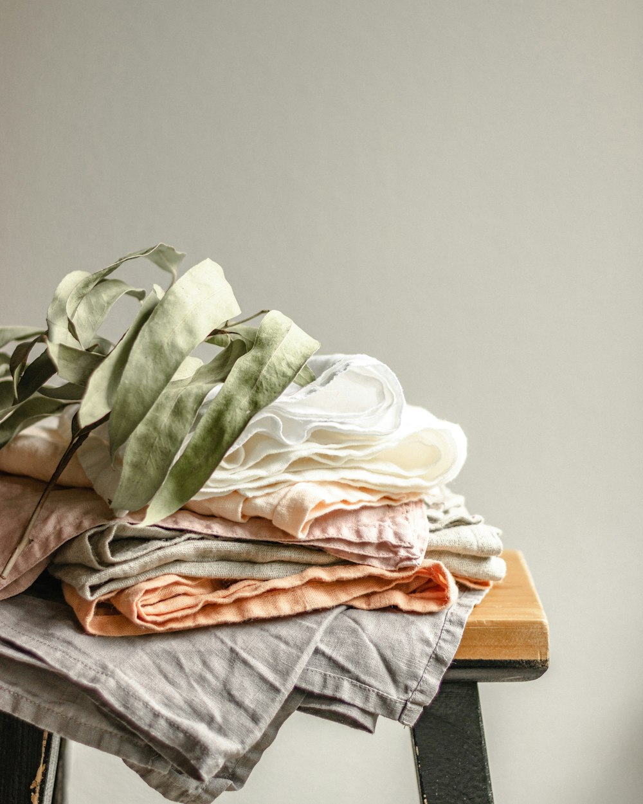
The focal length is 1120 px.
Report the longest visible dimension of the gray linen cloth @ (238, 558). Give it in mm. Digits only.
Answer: 251
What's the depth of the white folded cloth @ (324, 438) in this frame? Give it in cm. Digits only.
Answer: 67
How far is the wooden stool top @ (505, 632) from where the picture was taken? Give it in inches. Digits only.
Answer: 25
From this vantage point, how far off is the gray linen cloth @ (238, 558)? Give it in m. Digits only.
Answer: 0.64
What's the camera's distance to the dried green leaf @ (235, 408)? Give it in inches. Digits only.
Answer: 23
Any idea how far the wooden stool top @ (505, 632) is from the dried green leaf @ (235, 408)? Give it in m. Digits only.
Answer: 0.20
